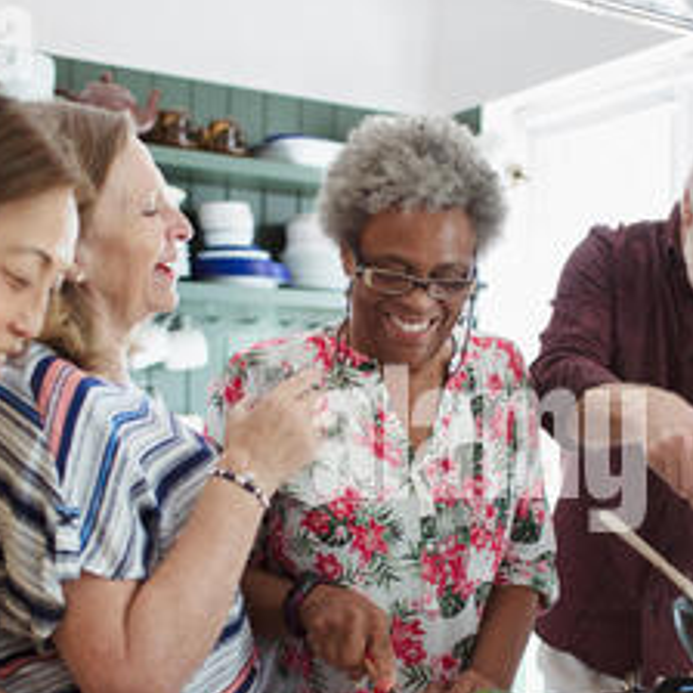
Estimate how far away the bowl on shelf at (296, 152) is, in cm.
394.7
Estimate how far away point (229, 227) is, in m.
3.799
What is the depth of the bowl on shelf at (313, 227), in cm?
399.6
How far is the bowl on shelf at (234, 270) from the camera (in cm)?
379.5
